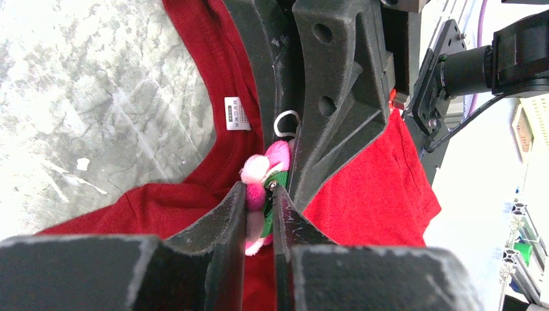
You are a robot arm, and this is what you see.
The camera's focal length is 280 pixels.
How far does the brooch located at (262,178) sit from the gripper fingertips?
15 millimetres.
